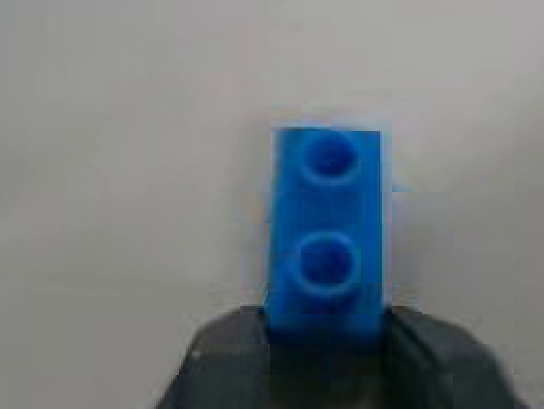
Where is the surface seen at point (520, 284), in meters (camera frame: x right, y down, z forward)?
(0.032, 0.010, 0.097)

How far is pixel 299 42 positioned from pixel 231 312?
1.89 inches

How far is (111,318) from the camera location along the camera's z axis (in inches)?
4.09

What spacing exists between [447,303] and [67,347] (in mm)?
52

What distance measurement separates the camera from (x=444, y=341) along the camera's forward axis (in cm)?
7.9

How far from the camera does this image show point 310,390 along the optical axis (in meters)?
0.097

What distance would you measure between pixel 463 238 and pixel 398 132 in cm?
1.9

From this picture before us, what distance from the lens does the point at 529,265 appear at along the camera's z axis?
98 mm

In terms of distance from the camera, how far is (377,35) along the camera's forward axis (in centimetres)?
11.9

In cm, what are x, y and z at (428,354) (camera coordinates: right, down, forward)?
(1.6, 1.5, 7.6)

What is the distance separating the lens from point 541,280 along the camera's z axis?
3.82 inches

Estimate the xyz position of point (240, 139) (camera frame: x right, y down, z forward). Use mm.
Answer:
(-5, -9, 114)

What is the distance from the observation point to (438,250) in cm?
10.1

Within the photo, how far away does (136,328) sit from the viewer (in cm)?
10.2

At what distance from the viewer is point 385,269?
101 millimetres

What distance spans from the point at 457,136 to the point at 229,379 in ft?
0.180
